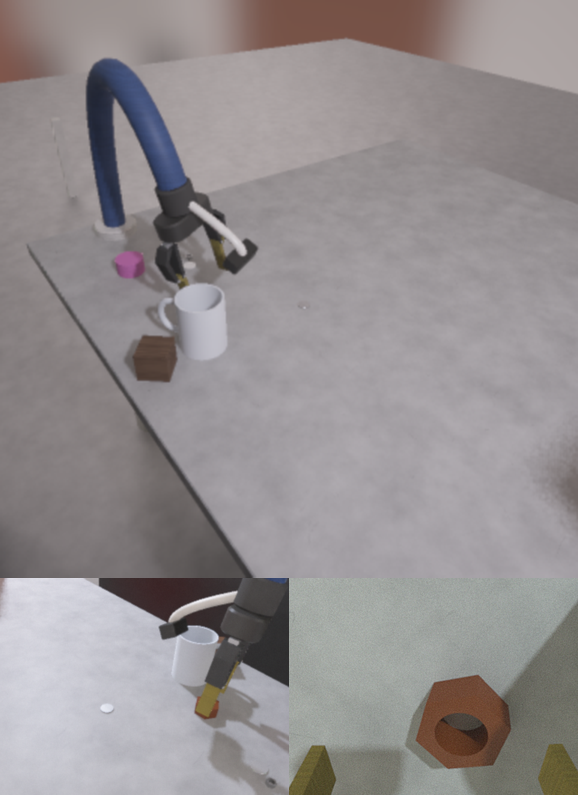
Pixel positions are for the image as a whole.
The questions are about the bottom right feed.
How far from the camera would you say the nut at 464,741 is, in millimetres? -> 139 mm
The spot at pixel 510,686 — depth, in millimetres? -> 131 mm
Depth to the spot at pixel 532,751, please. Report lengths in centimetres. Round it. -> 15 cm
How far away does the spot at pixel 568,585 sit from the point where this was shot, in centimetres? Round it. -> 11 cm
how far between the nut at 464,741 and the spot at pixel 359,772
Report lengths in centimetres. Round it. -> 8 cm
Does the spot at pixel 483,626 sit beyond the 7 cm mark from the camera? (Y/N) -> Y
